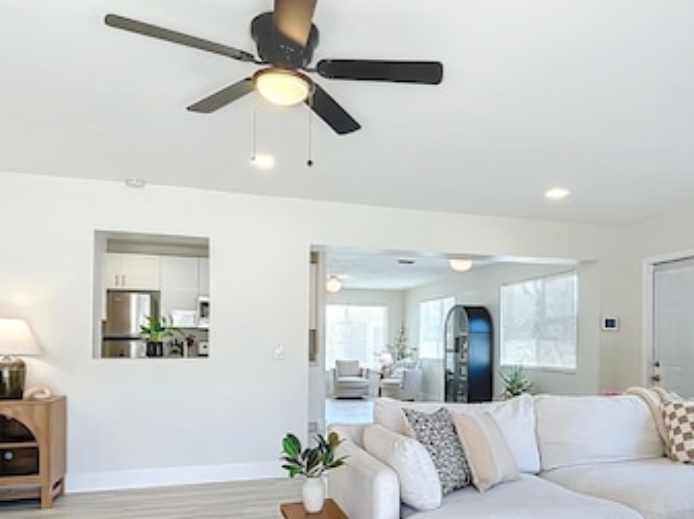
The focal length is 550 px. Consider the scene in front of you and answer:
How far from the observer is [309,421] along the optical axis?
5288 millimetres

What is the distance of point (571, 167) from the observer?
13.1ft

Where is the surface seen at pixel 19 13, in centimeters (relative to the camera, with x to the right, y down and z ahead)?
(-124, -92, 243)

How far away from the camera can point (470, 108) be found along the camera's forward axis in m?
3.06

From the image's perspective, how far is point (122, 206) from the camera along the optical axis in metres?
4.73

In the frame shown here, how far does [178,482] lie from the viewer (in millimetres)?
4482

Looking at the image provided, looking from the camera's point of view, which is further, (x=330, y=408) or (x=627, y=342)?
(x=330, y=408)

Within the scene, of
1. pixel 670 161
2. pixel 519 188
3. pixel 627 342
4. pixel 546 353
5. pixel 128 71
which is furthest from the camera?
pixel 546 353

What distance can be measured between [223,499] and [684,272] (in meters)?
4.56

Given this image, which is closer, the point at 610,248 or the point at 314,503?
the point at 314,503

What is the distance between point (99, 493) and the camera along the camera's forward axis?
4.29 m

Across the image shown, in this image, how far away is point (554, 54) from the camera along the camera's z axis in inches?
97.7

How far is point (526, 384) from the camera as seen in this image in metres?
6.54

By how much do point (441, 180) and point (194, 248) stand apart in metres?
2.75

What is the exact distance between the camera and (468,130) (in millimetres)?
3380

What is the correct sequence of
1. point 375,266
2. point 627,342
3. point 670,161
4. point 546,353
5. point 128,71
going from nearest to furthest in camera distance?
point 128,71 → point 670,161 → point 627,342 → point 546,353 → point 375,266

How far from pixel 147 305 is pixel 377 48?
401 centimetres

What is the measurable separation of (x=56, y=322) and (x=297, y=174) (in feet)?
7.29

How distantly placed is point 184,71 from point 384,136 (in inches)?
47.8

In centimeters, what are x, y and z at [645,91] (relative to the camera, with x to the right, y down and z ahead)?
(152, -83, 278)

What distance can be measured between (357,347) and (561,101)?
10.5 meters

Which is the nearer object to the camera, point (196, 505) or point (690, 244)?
point (196, 505)

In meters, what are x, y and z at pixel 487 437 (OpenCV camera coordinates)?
(0.71, 0.90, 2.59)
